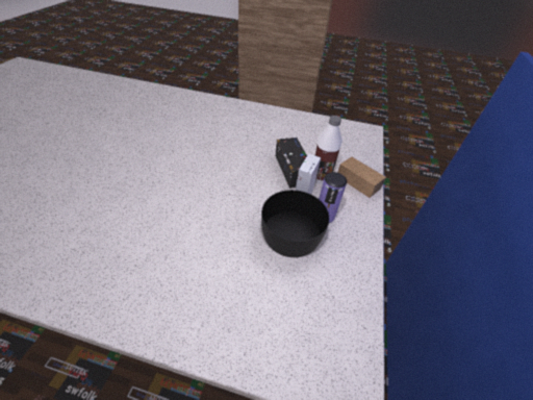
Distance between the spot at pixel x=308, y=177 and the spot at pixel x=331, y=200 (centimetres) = 7.9 centimetres
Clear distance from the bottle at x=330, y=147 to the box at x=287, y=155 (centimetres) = 1.1 centimetres
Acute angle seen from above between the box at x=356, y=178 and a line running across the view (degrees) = 48 deg
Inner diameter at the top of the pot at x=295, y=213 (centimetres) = 15.3 centimetres
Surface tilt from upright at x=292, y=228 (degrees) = 90 deg
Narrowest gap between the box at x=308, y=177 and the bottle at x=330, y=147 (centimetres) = 4.0 centimetres
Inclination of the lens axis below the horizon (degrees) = 46 deg
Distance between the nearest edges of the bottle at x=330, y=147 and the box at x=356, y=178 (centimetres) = 1.7 centimetres
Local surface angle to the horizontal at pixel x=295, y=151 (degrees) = 0 deg
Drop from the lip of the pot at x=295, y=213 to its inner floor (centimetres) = 7.2 centimetres
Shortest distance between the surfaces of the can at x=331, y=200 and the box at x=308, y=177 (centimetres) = 3.2 centimetres
